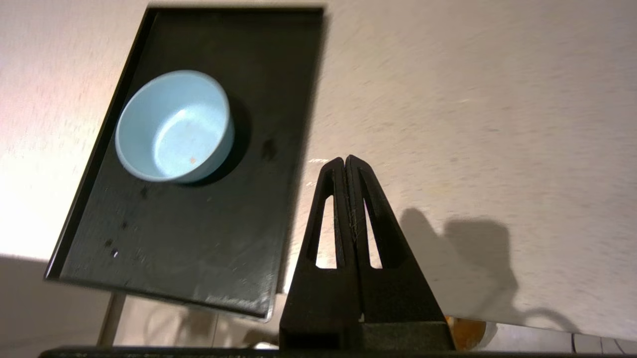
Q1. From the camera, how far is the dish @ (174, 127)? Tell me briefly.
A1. Its depth is about 37.8 cm.

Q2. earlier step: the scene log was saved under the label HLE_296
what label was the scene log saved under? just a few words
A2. HLE_296

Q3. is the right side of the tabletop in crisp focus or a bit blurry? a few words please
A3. a bit blurry

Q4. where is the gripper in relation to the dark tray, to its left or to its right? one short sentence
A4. the gripper is to the right of the dark tray.

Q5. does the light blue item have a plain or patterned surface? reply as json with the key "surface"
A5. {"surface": "plain"}

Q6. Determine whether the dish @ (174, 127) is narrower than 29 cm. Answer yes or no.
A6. Yes.

